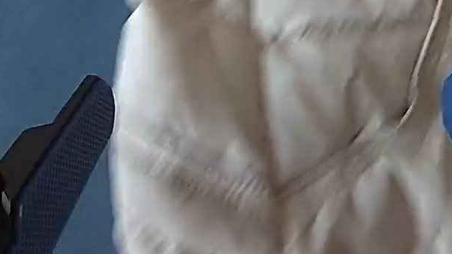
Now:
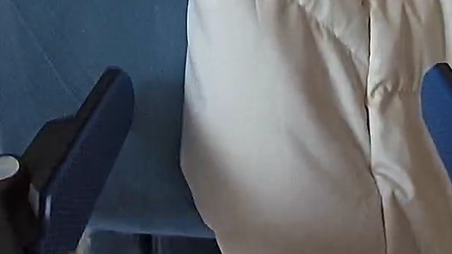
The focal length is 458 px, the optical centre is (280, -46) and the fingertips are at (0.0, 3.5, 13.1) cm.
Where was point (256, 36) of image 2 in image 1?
out of view
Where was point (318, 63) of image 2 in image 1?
out of view
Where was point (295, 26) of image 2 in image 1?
out of view
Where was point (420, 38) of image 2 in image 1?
[366, 244]
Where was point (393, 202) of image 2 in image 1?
out of view
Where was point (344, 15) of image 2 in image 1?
out of view
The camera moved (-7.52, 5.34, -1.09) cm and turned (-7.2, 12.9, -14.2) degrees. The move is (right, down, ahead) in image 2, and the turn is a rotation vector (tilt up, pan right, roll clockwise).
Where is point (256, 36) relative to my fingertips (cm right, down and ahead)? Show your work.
Match in image 1: out of view, so can't triangulate
Depth by eye: about 11.4 cm
Right of the camera = (x - centre x) * depth / focal length = (256 - 280) * 11.4 / 458 = -0.6 cm
Down from the camera = (y - centre y) * depth / focal length = (36 - (-46)) * 11.4 / 458 = 2.0 cm
From the fingertips = (right, down, depth) - fingertips = (-0.6, 2.0, 11.4) - (0.0, 3.5, 13.1) = (-0.6, -1.5, -1.7) cm
Would closing now pinch that exact spot? maybe
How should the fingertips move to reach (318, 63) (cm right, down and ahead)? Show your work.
Match in image 1: out of view, so can't triangulate
Depth by eye: about 12.1 cm
Right of the camera = (x - centre x) * depth / focal length = (318 - 280) * 12.1 / 458 = 1.0 cm
Down from the camera = (y - centre y) * depth / focal length = (63 - (-46)) * 12.1 / 458 = 2.9 cm
From the fingertips = (right, down, depth) - fingertips = (1.0, 2.9, 12.1) - (0.0, 3.5, 13.1) = (1.0, -0.6, -1.0) cm
Would closing now pinch that exact spot? yes
